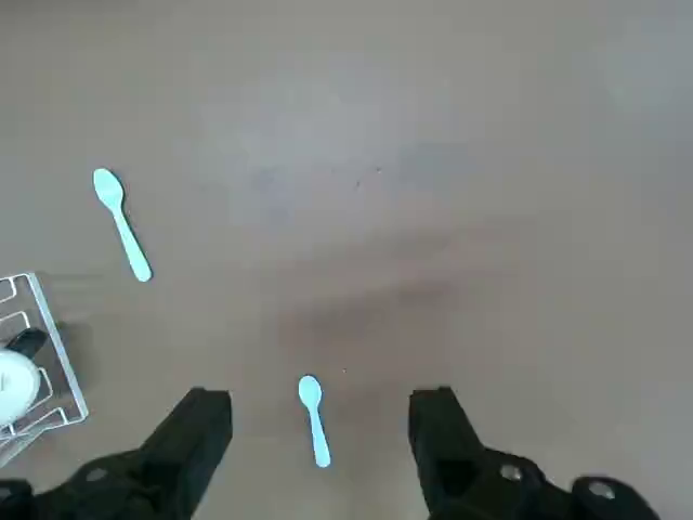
The 3D distance between the green spoon near (121, 222) and the blue spoon near (314, 419) comes to 395 mm.
Along the camera's viewing axis, the brown counter near (434, 161) is 570 mm out.
The green spoon near (121, 222) sits 565 mm from the camera.
The estimated depth of the blue spoon near (314, 419) from the camera is 634 mm.
Between the surface at (383, 497) and the surface at (662, 252), the distance is 563 mm.
Behind the surface at (87, 23), at a greater camera distance, sits the surface at (662, 252), by 85 mm.
